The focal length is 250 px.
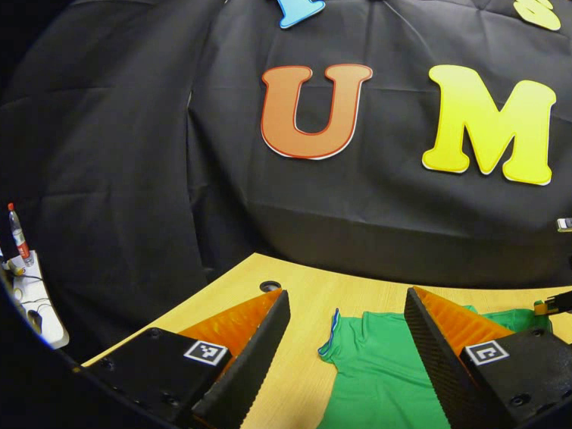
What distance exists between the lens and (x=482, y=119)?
0.352 metres

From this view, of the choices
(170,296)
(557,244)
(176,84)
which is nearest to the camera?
(557,244)

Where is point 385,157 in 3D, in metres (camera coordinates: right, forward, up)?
(0.218, 0.492, 0.146)

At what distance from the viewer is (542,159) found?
11.50 inches

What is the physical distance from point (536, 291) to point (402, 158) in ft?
1.889

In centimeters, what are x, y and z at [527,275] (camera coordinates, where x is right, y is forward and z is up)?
(59.8, 37.2, -20.7)

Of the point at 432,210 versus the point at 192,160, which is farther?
the point at 192,160

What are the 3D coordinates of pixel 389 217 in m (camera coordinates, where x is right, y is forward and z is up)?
(0.233, 0.516, -0.011)

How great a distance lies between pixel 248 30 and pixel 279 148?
19.04 inches

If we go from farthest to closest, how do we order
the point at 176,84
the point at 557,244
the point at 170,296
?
1. the point at 170,296
2. the point at 176,84
3. the point at 557,244

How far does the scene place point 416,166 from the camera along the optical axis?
1.512 feet

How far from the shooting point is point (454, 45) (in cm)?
33.2

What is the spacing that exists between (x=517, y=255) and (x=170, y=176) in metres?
0.975

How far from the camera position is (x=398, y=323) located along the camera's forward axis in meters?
0.403

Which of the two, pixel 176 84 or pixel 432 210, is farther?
pixel 176 84

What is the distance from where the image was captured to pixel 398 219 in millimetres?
506

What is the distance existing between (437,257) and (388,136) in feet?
1.151

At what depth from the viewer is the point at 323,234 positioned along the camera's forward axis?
0.606 meters

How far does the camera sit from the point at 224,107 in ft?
2.040

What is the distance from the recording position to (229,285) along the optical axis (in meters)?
0.557

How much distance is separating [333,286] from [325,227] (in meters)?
0.170

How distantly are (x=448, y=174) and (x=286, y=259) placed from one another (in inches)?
19.82
